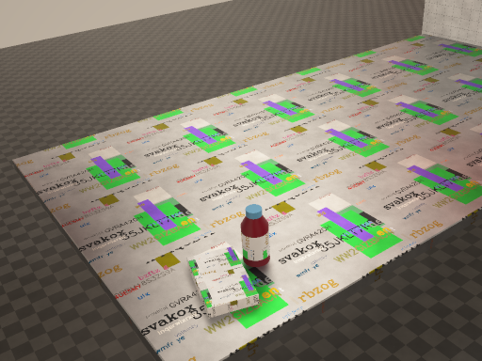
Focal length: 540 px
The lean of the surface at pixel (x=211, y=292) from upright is 90 degrees.
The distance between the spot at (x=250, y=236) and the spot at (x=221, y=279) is 3.7in.
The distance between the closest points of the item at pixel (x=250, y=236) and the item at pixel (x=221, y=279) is 0.5in.
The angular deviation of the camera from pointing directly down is 60 degrees.
